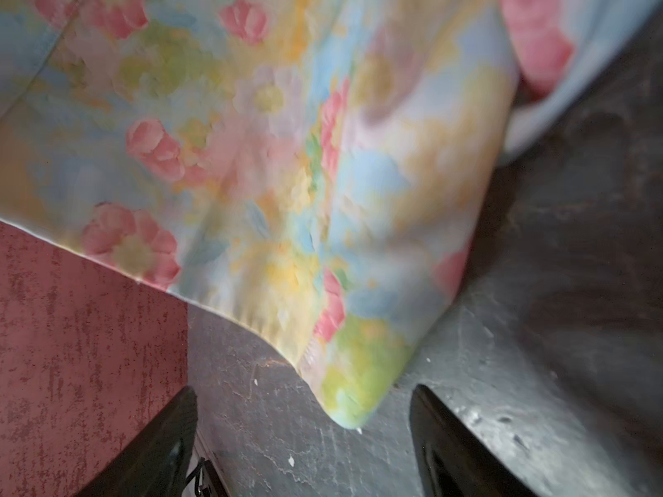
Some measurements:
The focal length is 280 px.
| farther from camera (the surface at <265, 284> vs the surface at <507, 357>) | the surface at <265, 284> |
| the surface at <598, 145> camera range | 9.5 centimeters |
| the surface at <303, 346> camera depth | 16.4 centimeters |
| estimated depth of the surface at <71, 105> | 14.5 centimeters |
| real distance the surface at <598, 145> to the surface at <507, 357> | 7.3 centimeters |
